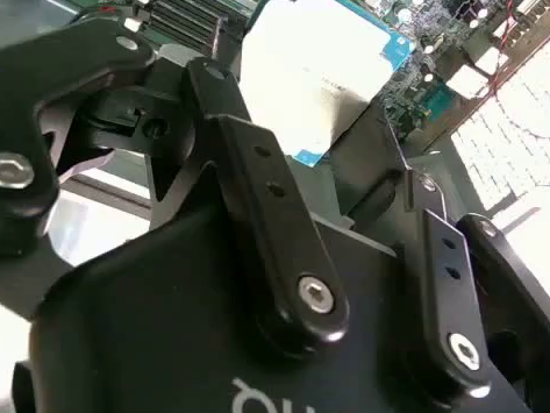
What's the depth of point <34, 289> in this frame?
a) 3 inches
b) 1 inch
a
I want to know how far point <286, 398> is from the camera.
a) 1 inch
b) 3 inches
b
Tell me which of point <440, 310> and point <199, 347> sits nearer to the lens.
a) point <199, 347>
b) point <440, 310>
a
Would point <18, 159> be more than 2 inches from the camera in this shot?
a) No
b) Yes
b
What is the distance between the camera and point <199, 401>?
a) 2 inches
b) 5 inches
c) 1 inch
a
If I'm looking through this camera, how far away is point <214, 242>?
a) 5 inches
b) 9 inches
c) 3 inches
c
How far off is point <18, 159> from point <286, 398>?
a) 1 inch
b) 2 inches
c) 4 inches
b
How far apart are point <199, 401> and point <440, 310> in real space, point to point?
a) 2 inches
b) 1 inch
a
